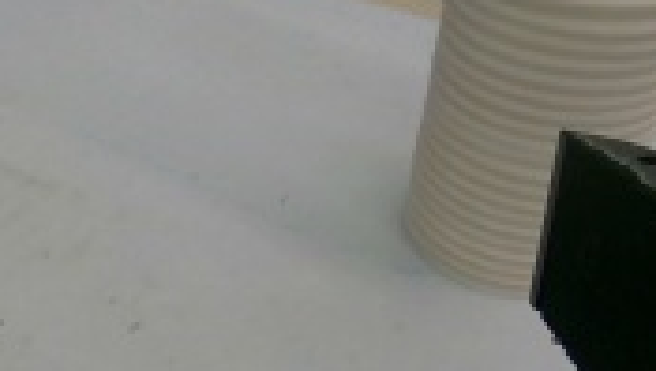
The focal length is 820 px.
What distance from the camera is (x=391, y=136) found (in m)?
0.364

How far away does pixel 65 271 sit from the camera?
0.895 ft

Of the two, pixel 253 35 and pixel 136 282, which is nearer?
pixel 136 282

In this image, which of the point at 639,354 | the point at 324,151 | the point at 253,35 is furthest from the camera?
the point at 253,35

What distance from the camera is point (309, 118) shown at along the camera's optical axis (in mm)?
372

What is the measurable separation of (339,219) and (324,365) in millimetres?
74

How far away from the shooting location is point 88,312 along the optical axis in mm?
258

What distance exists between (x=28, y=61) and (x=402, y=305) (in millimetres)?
234

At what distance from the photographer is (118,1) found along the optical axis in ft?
1.517

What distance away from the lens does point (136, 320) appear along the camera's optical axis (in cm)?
25.8

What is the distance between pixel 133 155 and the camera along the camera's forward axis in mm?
335

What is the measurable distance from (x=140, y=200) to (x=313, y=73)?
0.131 m

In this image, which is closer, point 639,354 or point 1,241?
point 639,354

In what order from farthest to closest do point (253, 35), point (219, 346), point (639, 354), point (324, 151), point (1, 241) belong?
1. point (253, 35)
2. point (324, 151)
3. point (1, 241)
4. point (219, 346)
5. point (639, 354)

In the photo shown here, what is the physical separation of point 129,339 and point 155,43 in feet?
0.695

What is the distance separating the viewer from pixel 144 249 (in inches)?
11.31

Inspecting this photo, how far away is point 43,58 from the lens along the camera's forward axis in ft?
1.310

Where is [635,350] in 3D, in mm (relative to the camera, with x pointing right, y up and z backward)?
(33, -18, -97)

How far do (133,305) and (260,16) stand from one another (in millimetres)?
235

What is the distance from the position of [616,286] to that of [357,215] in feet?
0.712

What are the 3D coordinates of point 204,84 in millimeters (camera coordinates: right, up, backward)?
(-60, 48, -390)

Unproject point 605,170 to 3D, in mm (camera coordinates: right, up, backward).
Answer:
(32, 2, -103)

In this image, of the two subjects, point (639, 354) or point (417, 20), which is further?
point (417, 20)
